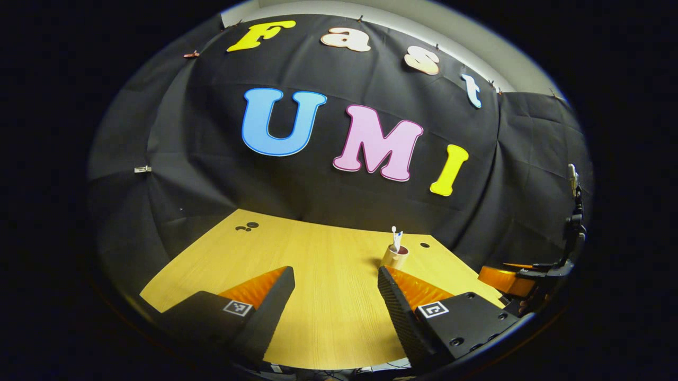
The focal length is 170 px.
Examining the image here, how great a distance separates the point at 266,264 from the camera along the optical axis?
37.7 cm

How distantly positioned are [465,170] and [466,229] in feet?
1.402

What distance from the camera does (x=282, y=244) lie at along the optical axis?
0.491 m

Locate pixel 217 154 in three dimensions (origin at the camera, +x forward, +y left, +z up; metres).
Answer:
(0.573, 0.515, 0.202)

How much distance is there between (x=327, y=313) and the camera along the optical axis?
0.879 feet

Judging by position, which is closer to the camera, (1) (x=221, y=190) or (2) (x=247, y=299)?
(2) (x=247, y=299)

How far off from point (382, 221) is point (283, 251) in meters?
0.490

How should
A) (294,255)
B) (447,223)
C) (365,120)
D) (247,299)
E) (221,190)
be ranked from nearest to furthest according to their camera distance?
(247,299)
(294,255)
(365,120)
(221,190)
(447,223)

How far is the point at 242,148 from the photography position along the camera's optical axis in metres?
0.582

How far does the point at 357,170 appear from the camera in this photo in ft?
2.179

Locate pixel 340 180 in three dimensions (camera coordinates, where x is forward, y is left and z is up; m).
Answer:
(0.678, -0.007, 0.071)

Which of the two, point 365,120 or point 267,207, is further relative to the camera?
point 267,207

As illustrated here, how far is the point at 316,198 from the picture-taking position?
2.316 feet

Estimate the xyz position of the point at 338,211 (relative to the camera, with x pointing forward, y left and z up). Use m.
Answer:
(0.739, 0.000, -0.080)

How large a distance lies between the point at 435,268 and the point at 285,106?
0.874 metres

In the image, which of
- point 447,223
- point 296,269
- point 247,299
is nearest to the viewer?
point 247,299

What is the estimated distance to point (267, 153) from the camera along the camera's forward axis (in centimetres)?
59.4

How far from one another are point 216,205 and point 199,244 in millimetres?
383

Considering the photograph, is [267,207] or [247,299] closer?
[247,299]

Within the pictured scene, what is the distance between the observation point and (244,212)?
0.630 m

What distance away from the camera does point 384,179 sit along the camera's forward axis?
0.689m

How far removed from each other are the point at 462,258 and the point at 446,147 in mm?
814

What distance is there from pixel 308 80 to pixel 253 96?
0.724 feet
